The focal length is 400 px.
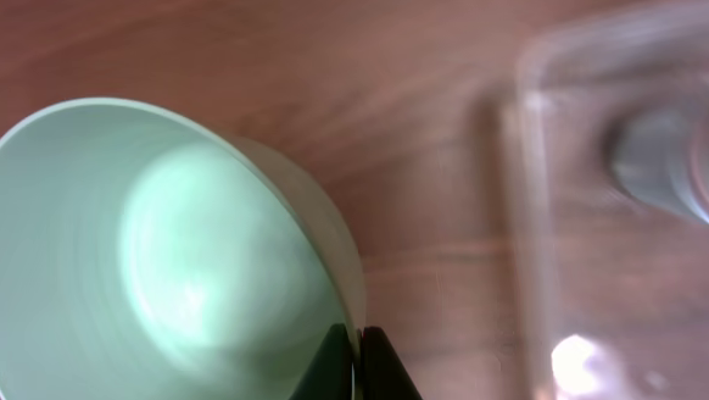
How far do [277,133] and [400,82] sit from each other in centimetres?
9.5

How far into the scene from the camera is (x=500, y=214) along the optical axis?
271mm

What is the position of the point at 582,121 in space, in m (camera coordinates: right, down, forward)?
(0.151, -0.052, 0.258)

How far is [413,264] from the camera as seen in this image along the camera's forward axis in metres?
0.284

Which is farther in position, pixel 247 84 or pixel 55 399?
pixel 247 84

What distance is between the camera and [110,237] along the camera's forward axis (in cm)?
13.9

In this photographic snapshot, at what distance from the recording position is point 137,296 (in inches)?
5.74

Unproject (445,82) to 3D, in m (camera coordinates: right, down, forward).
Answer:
(0.062, -0.080, 0.270)

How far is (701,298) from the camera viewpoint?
25.6cm

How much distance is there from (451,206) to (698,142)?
161mm

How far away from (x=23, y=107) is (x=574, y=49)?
1.367ft

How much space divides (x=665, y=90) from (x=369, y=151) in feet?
0.641

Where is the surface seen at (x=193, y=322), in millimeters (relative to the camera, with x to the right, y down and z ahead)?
(-59, 45, 146)

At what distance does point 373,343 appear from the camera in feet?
0.264

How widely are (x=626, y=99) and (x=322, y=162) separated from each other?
207 mm

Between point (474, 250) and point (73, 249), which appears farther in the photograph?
point (474, 250)

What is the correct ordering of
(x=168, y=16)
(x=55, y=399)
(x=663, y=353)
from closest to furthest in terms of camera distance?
1. (x=55, y=399)
2. (x=663, y=353)
3. (x=168, y=16)

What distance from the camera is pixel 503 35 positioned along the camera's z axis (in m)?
0.261

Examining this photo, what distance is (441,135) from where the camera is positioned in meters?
0.273

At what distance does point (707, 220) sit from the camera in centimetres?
25.2

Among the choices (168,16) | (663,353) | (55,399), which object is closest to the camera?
(55,399)

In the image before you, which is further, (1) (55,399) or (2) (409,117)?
(2) (409,117)

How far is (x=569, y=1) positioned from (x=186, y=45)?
268mm
